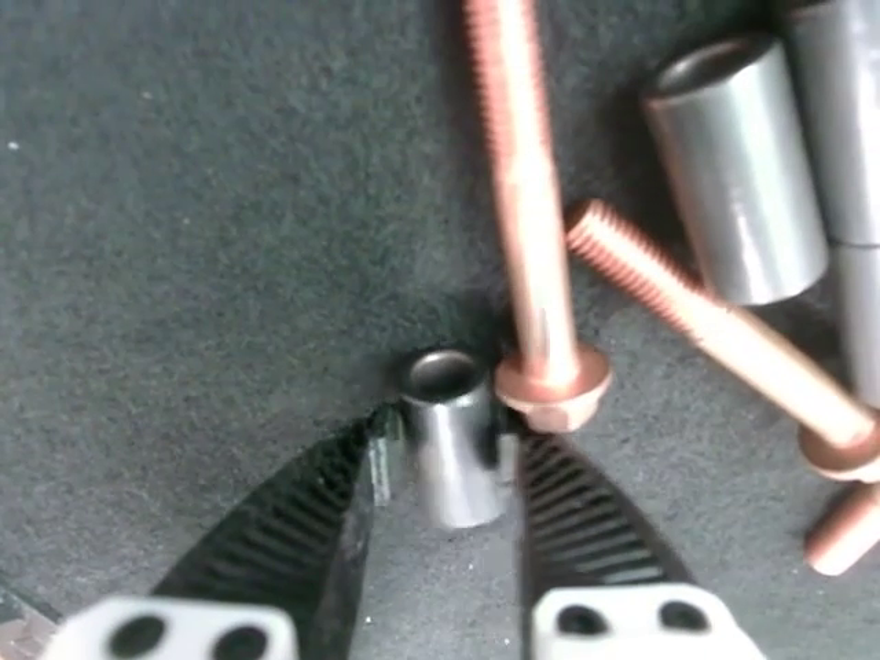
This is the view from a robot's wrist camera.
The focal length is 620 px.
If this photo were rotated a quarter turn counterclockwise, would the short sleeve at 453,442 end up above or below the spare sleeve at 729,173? Below
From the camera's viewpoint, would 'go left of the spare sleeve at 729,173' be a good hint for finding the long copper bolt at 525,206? Yes
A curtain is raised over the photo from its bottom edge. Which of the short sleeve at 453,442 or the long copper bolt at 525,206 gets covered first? The short sleeve
